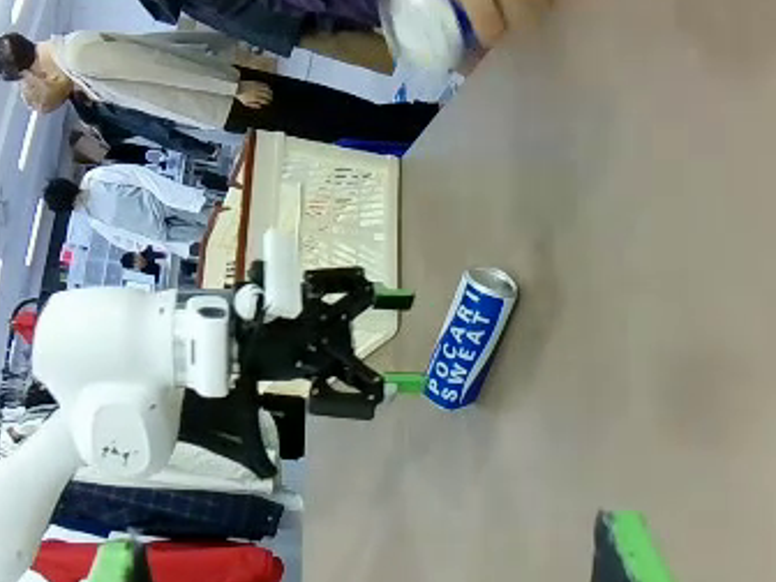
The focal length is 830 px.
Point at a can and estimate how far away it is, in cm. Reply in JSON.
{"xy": [481, 306], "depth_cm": 74.1}
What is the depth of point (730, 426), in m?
0.469
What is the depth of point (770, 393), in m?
0.443
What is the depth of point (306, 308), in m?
0.707
